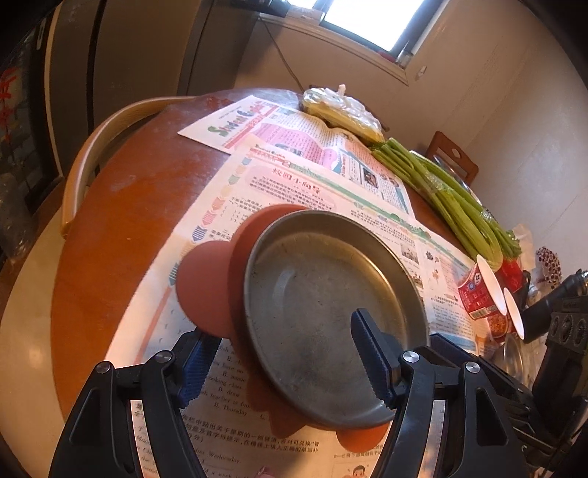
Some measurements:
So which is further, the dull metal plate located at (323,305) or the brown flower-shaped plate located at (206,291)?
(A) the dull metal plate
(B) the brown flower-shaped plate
(A)
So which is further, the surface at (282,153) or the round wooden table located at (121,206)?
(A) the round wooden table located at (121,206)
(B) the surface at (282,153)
(B)
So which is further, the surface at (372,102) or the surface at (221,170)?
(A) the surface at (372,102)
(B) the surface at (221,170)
(A)
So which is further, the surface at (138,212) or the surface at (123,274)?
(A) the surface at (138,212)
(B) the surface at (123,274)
(A)
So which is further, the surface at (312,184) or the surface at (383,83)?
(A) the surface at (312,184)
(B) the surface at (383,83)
(B)
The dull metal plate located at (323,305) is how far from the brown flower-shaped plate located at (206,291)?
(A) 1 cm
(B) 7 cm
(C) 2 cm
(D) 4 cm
(B)
